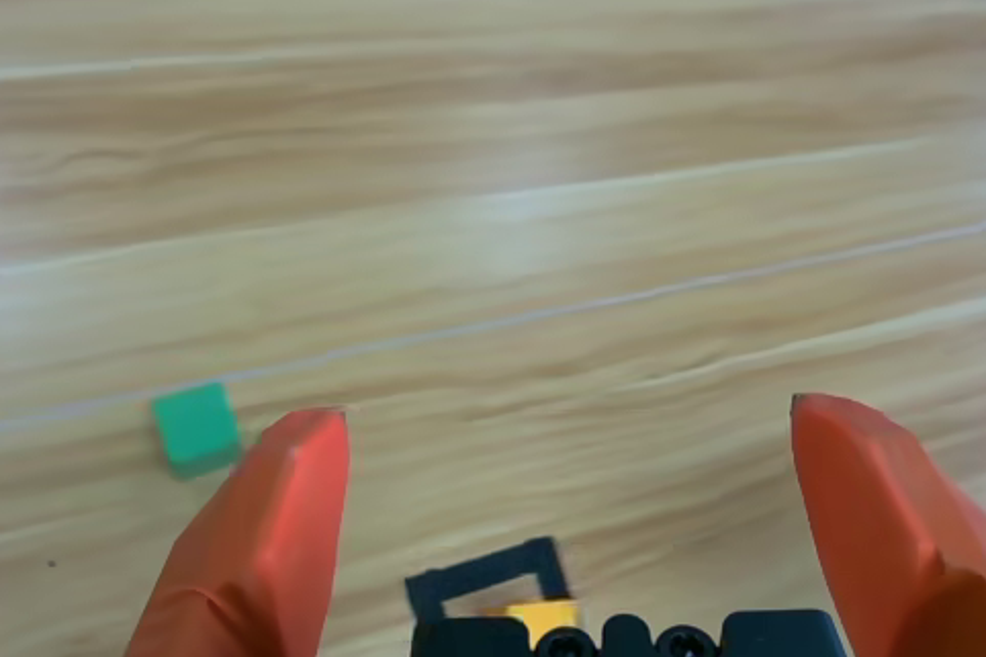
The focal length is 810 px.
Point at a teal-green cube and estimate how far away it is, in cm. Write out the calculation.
Pixel: (193, 418)
Edge pixels: (185, 391), (211, 469)
Span in pixels = √((211 − 185)² + (469 − 391)²) = 82 px
Actual span ≈ 4.7 cm
Distance = focal length × actual span ÷ span in pixels = 810 × 4.7 ÷ 82 = 46.4 cm
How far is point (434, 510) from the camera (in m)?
0.52
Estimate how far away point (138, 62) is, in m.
0.57
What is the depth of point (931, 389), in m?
0.66
